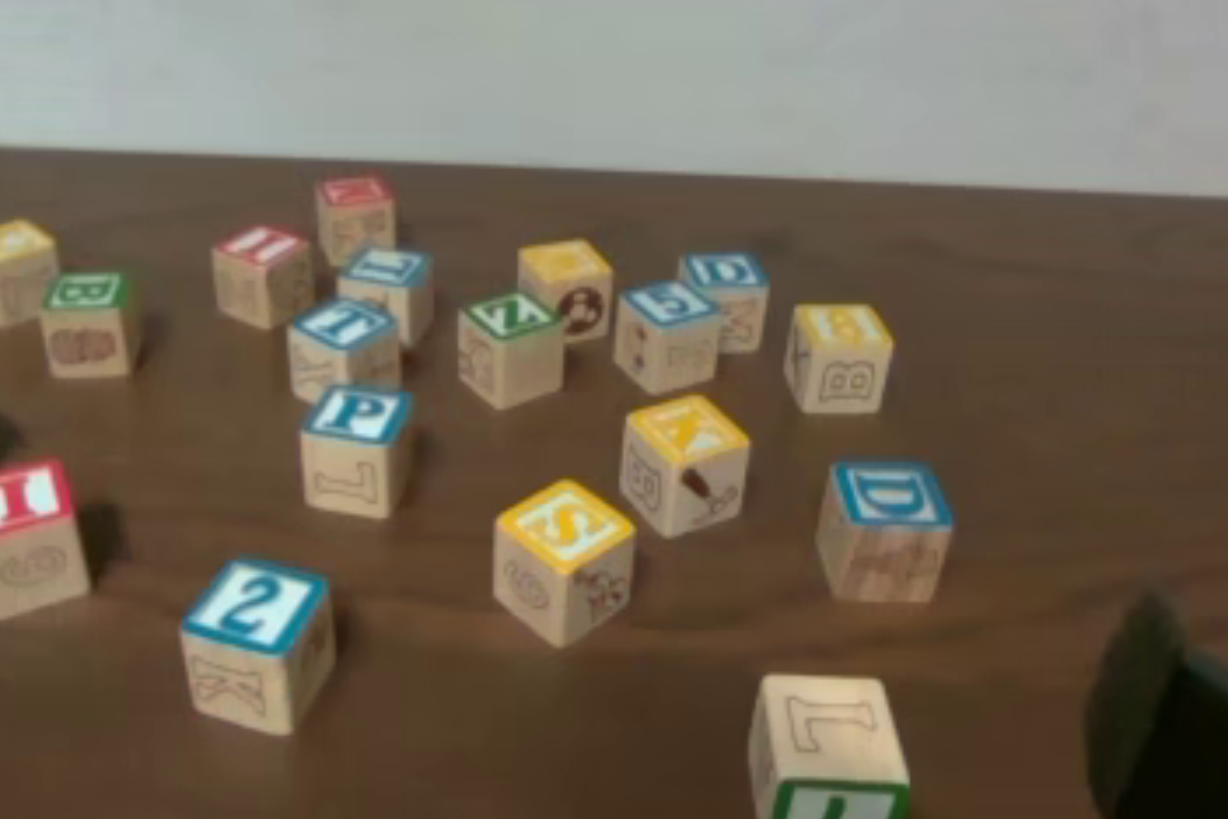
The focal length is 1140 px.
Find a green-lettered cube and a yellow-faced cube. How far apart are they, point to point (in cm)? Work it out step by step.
Green-lettered cube: pixel (823, 736), depth ≈ 25.5 cm
Yellow-faced cube: pixel (683, 460), depth ≈ 34.3 cm
Offset across the image ≈ 5.7 cm
Depth offset = 34.3 − 25.5 = 8.8 cm
Straight-line distance = √(offset across the image² + depth offset²) = √(5.7² + 8.8²) = 10.5 cm
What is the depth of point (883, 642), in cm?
32.2
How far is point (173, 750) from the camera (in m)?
0.29
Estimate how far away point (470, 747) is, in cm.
28.9
